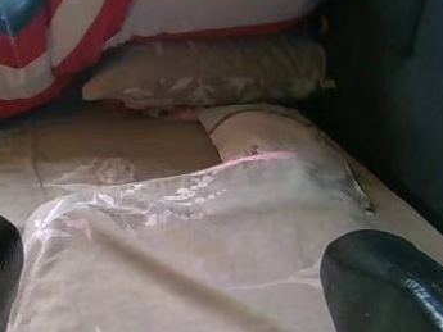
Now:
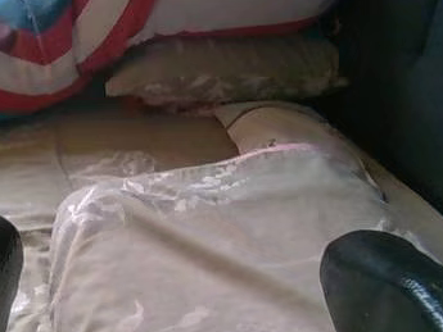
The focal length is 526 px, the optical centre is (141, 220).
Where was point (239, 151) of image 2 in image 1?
[220, 158]
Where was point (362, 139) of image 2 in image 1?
[350, 143]
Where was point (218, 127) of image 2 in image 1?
[201, 132]
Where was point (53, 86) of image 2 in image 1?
[28, 90]
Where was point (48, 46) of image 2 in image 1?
[21, 49]
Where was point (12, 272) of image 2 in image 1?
on the gripper
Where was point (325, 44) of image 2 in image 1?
[312, 44]
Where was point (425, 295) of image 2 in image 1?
on the gripper
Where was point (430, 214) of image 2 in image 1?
[419, 224]
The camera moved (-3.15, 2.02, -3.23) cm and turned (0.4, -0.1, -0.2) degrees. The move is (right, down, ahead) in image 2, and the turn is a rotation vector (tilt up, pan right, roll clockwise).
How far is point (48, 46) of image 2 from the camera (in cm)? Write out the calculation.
In image 1: (21, 49)
Lens distortion: small
Corrected for the turn = (21, 49) rotated by (-0.4, 0.1, 0.2) degrees = (23, 53)
Disparity in x = 23 - 48 = -25 px
Pixels from centre = 23 - 141 = -118 px
Depth = (focal length * move right - pixels from centre * move ahead) / disparity = (526 * (-3.15) - (-118) * (-3.23)) / (-25) = (-1656.9 - 381.14) / (-25) = -2038.04 / (-25) = 81.5 cm
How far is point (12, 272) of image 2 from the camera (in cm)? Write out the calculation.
In image 1: it moves with the camera, so can't triangulate
Depth by eye: about 9.7 cm
